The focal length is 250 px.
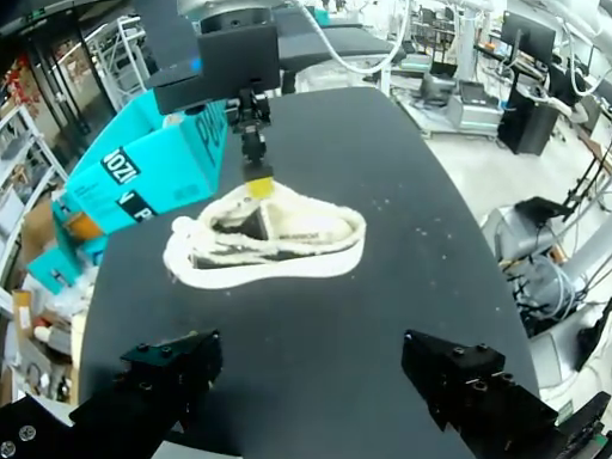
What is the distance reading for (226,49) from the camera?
0.157 m

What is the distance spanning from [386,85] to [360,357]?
1.396 meters

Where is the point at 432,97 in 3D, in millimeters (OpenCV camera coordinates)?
(1123, -1218, 1858)

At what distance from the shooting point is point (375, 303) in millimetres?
277

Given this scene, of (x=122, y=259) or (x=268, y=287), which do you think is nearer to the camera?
(x=268, y=287)

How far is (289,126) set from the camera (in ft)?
1.778

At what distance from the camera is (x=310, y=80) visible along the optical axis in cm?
264.4

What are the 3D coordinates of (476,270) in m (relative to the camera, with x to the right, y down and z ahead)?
(0.226, 0.051, 0.278)

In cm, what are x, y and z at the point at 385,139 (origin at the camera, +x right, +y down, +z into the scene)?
(15.8, -18.4, 46.9)

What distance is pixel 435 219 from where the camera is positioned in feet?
1.103

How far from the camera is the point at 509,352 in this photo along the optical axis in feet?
0.667

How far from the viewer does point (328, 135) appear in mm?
497

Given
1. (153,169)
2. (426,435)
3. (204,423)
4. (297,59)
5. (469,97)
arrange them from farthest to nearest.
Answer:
(469,97), (297,59), (153,169), (204,423), (426,435)

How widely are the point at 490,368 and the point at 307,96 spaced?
0.726 meters

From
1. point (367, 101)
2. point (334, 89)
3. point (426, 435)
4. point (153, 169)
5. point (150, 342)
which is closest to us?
point (426, 435)

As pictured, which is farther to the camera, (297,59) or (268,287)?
(297,59)

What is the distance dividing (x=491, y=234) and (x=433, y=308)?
911 millimetres

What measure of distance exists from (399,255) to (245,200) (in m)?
0.203

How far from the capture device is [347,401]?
21.4 cm

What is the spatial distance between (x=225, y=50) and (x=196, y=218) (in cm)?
30.1

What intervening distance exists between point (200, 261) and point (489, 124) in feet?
7.296

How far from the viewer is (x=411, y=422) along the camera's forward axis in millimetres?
186

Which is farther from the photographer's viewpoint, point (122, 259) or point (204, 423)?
point (122, 259)
